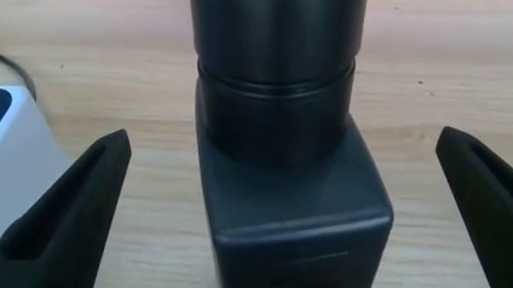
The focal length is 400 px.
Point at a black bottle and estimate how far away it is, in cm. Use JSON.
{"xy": [300, 212], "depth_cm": 7.2}
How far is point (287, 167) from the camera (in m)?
0.079
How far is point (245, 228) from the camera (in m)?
0.070
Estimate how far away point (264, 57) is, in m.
0.063
